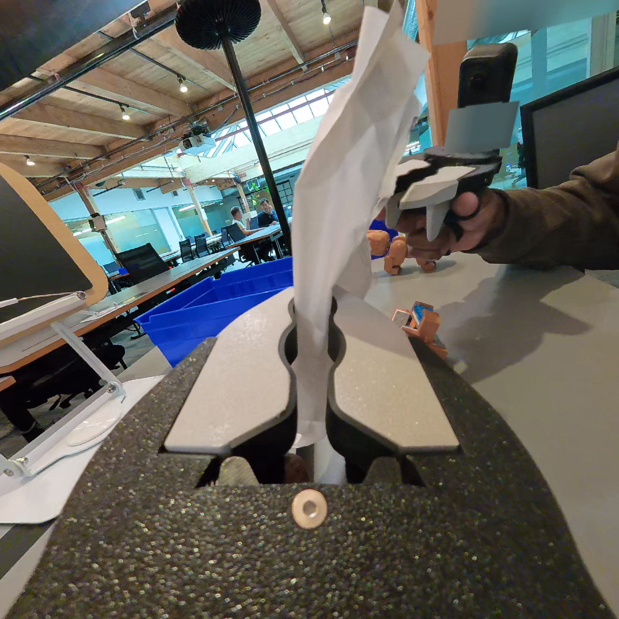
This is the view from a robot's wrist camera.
Q: Is the grey table at (x=529, y=395) less than 21 inches out from the lens?
A: yes
Q: what's the real distance the grey table at (x=529, y=395) to the surface at (x=609, y=117)
(in inches) Just the number.
A: 35.6
Q: Is the blue bin at (x=210, y=309) at less than 30 inches from the camera?
A: yes
